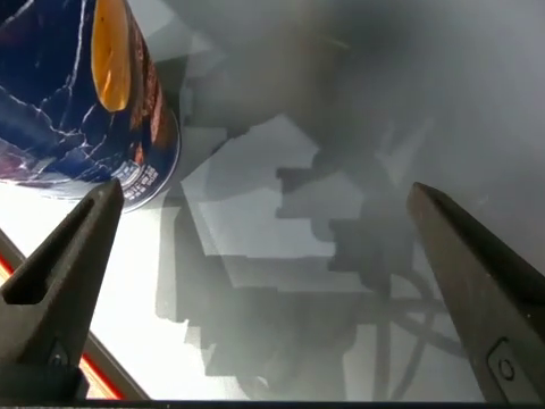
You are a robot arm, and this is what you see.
Prompt: The spot at (x=536, y=322) vs the spot at (x=365, y=144), which is nearer the lens?
Response: the spot at (x=536, y=322)

Prompt: The spot at (x=481, y=268) vs the spot at (x=454, y=366), which is nearer the lens?
Response: the spot at (x=481, y=268)

Prompt: The spot at (x=388, y=61) vs the spot at (x=220, y=278), which is nearer the lens?
Response: the spot at (x=220, y=278)

Prompt: Tell me how far into the scene the spot at (x=377, y=314) sits, measured from the camera.
Response: approximately 17.6 centimeters

Prompt: Say how far the spot at (x=454, y=366) is from the spot at (x=388, y=61).
Response: approximately 15.4 centimeters

Prompt: Give the 3D distance separating the spot at (x=377, y=314) and the spot at (x=220, y=278).
Response: approximately 7.4 centimeters

Prompt: Report the point-to-point distance between the spot at (x=536, y=322) and the spot at (x=481, y=268).
Response: approximately 1.6 centimeters

